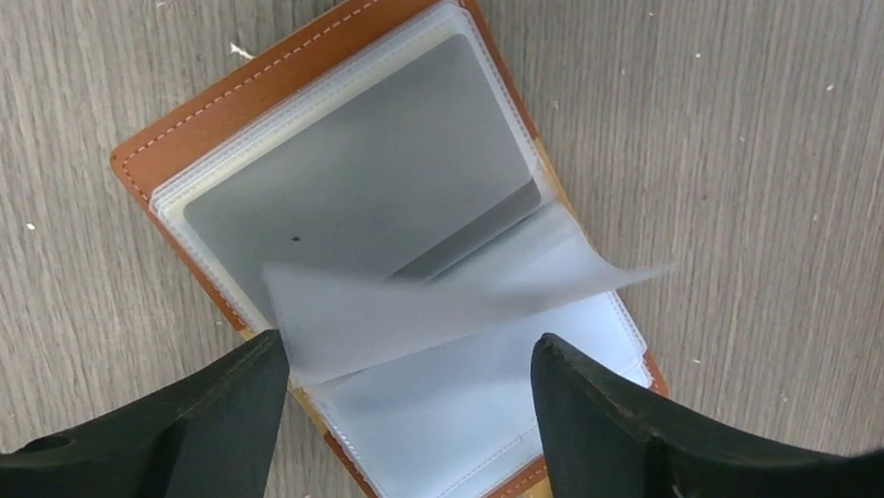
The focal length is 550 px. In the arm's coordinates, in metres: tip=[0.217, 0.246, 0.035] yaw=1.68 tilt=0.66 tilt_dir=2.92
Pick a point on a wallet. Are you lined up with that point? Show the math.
Wallet: at (350, 162)
Going straight down, the gripper lands at: (396, 330)
Offset right in the image ≈ -0.012 m
Offset up in the image ≈ 0.049 m
Image right, in the arm's axes = (cos(yaw), sin(yaw)) = (cos(1.68), sin(1.68)) = (-0.109, 0.994)
Image up, in the arm's axes = (-sin(yaw), cos(yaw)) = (-0.994, -0.109)
Move = offset right × image right + offset up × image up = -0.012 × (-0.109, 0.994) + 0.049 × (-0.994, -0.109) = (-0.047, -0.017) m
Goal = tip + move = (0.217, 0.246) + (-0.047, -0.017) = (0.170, 0.229) m
Distance to move = √((-0.047)² + (-0.017)²) = 0.050 m
Lined up (within 0.02 m)? 0.050 ≥ 0.02, so no
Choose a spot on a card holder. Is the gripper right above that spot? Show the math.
Card holder: at (218, 169)
Going straight down, the gripper lands at: (396, 330)
Offset right in the image ≈ -0.044 m
Offset up in the image ≈ 0.047 m
Image right, in the arm's axes = (cos(yaw), sin(yaw)) = (cos(1.68), sin(1.68)) = (-0.109, 0.994)
Image up, in the arm's axes = (-sin(yaw), cos(yaw)) = (-0.994, -0.109)
Move = offset right × image right + offset up × image up = -0.044 × (-0.109, 0.994) + 0.047 × (-0.994, -0.109) = (-0.042, -0.049) m
Goal = tip + move = (0.217, 0.246) + (-0.042, -0.049) = (0.175, 0.197) m
Distance to move = √((-0.042)² + (-0.049)²) = 0.065 m
Lined up (within 0.02 m)? 0.065 ≥ 0.02, so no
